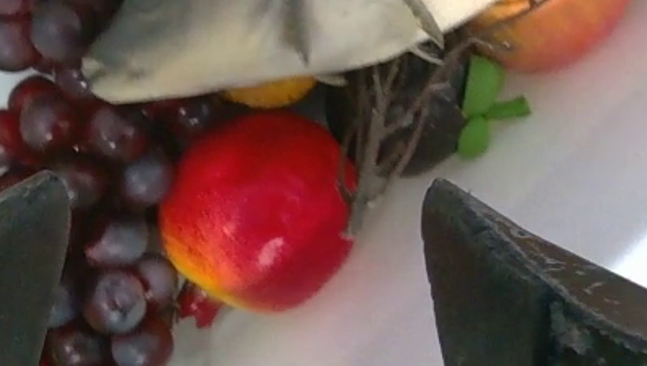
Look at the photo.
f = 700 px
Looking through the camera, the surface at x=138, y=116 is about 22.1 centimetres away.
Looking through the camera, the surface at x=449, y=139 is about 25.3 centimetres away.
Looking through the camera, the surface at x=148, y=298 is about 24.2 centimetres away.
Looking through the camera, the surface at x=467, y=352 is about 11.9 centimetres away.
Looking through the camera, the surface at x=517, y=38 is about 25.1 centimetres away.
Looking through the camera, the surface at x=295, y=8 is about 18.9 centimetres away.
